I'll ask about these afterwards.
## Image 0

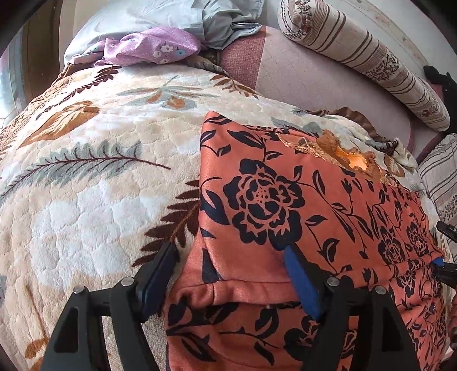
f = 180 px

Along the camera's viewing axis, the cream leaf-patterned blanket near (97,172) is 0.14 m out.
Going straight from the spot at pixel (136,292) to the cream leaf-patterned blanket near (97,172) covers 0.13 m.
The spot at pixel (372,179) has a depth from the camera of 0.23 m.
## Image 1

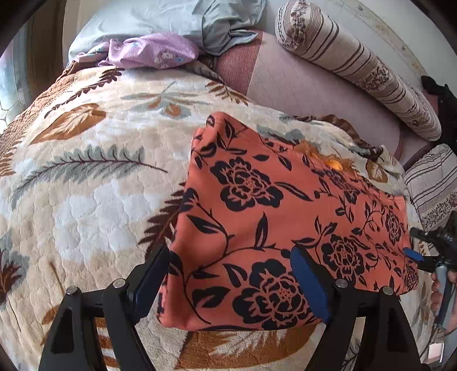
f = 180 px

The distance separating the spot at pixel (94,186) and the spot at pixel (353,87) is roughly 0.64 m.
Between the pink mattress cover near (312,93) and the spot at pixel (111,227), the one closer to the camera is the spot at pixel (111,227).
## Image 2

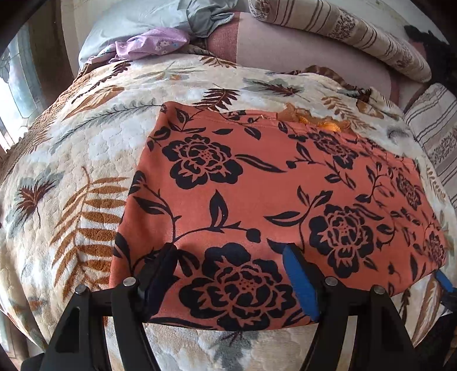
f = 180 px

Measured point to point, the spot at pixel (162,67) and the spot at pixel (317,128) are 0.42 m apart.
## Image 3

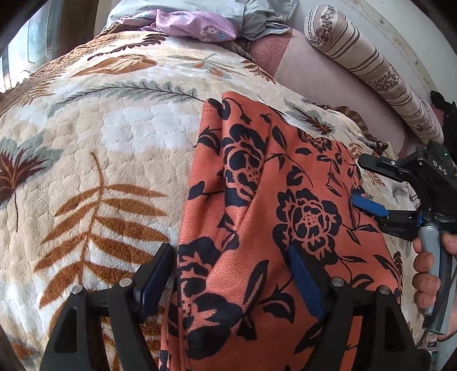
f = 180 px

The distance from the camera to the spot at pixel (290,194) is 0.12 m.
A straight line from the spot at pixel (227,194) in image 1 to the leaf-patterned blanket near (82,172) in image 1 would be 0.18 m long.
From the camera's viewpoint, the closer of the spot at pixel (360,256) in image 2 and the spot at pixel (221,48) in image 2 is the spot at pixel (360,256) in image 2.
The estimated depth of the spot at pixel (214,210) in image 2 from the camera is 0.14 m.
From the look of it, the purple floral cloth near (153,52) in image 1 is 0.29 m from the camera.
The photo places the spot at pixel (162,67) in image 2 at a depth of 0.39 m.
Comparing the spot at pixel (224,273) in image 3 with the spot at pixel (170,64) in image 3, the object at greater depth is the spot at pixel (170,64) in image 3.
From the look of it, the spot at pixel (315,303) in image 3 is 0.06 m from the camera.
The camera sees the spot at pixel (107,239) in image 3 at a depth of 0.10 m.
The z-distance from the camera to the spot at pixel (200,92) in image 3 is 0.25 m.
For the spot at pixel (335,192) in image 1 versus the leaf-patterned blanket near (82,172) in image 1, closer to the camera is the leaf-patterned blanket near (82,172) in image 1.
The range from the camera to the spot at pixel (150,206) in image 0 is 0.13 m.
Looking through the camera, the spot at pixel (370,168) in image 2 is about 0.20 m away.
